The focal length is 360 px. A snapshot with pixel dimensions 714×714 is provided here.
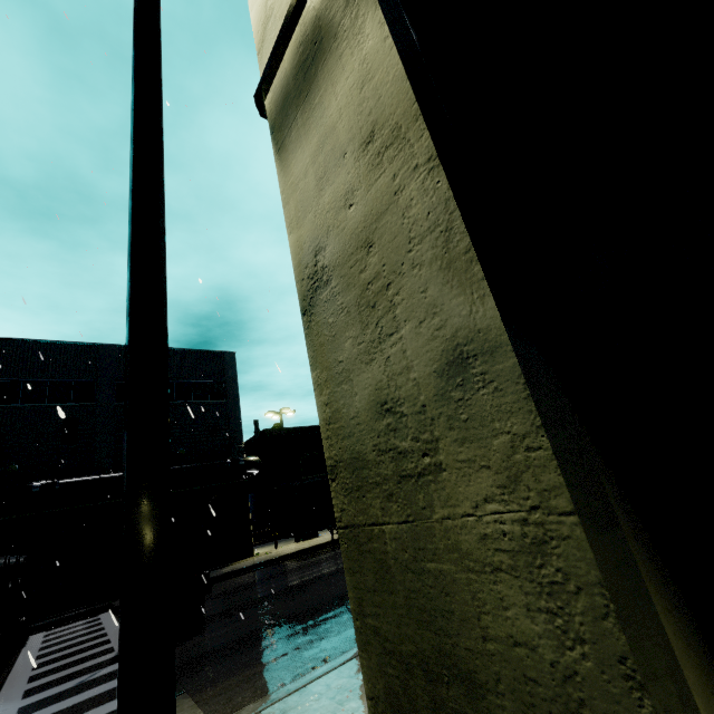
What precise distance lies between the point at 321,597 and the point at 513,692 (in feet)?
41.0

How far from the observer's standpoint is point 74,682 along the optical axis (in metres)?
8.56

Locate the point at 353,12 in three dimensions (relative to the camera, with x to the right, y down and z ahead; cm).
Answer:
(-2, -142, 147)

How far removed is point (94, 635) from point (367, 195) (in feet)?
60.0

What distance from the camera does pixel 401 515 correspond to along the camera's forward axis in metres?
1.11

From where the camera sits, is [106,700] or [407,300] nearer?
[407,300]

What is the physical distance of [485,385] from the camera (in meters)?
0.90

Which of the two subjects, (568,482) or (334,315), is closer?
(568,482)

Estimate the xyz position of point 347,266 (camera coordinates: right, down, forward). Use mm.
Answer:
(-37, -358, 1407)

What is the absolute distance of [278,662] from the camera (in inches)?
282

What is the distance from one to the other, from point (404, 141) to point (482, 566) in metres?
1.28

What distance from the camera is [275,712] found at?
4.89 meters

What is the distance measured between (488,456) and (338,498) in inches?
27.4

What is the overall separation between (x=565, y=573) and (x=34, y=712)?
1186 cm

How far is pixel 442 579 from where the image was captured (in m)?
0.97

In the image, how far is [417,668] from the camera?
102cm

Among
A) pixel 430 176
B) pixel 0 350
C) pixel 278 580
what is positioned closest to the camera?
pixel 430 176

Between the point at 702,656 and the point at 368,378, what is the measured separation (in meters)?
0.98

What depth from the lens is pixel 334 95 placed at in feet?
5.11

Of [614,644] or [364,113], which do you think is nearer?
[614,644]

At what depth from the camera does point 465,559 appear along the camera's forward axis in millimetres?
916

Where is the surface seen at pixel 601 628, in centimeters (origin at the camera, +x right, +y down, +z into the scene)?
(46, 51, 68)

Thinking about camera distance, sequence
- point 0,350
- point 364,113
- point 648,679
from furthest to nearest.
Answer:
point 0,350
point 364,113
point 648,679
